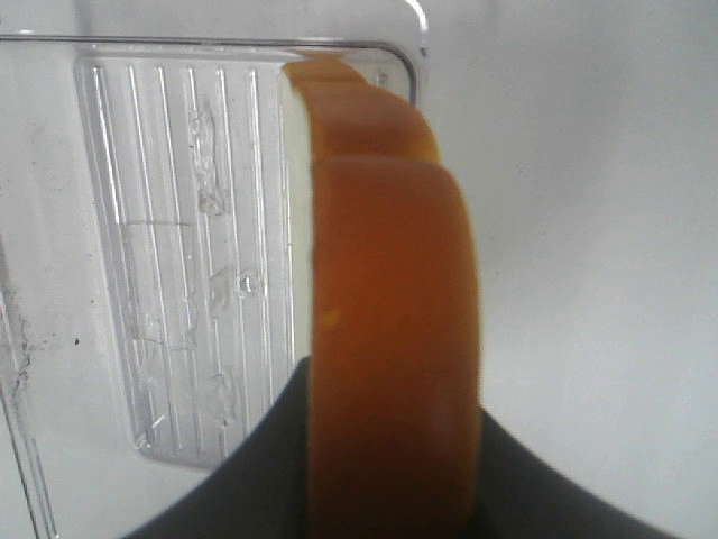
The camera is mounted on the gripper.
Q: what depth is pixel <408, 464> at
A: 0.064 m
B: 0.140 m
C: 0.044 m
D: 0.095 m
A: A
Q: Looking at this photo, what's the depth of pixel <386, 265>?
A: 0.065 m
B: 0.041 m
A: A
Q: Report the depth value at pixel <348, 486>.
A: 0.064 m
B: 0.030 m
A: A
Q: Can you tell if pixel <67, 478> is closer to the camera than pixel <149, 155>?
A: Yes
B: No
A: B
